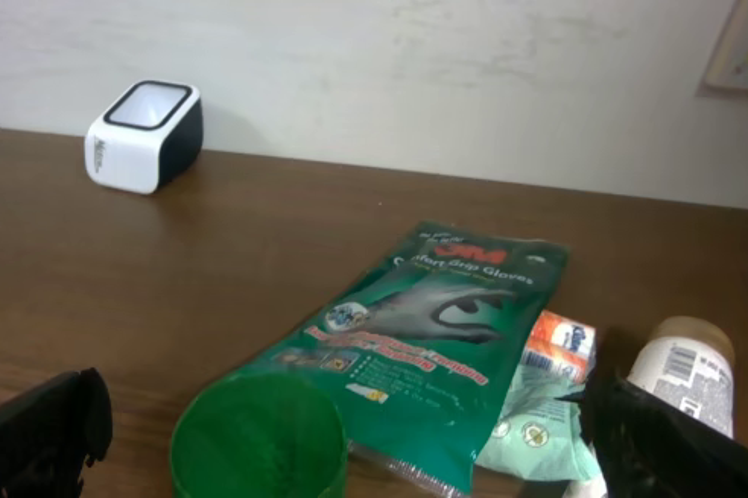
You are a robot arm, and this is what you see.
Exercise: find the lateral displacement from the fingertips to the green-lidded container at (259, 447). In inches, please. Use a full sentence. Lining my fingers up with the green-lidded container at (259, 447) takes a sideways move of 1 inch left.
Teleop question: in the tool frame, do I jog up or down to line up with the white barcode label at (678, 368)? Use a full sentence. For pointing at the white barcode label at (678, 368), the required vertical shift in the gripper's frame is down.
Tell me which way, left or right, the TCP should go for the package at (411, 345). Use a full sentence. Relative to my fingers, the package at (411, 345) is on my right.
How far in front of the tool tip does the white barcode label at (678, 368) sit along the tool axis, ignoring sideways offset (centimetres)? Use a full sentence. The axial distance from the jaws to the white barcode label at (678, 368) is 15 centimetres.
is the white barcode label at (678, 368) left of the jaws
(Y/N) N.
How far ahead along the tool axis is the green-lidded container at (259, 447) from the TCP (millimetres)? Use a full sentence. The fingertips would come level with the green-lidded container at (259, 447) after a forward move of 61 millimetres.
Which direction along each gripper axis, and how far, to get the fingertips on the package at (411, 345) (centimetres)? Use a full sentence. Measured from the fingertips in the gripper's frame, the package at (411, 345) lies 4 centimetres to the right, 11 centimetres down and 16 centimetres forward.
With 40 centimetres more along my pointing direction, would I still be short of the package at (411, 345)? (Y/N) N.
